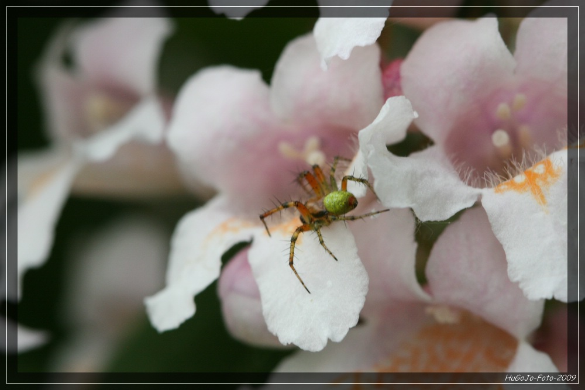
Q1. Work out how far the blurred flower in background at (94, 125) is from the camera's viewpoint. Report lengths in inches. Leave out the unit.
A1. 3.8

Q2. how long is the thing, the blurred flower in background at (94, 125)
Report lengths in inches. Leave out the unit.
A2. 1.1

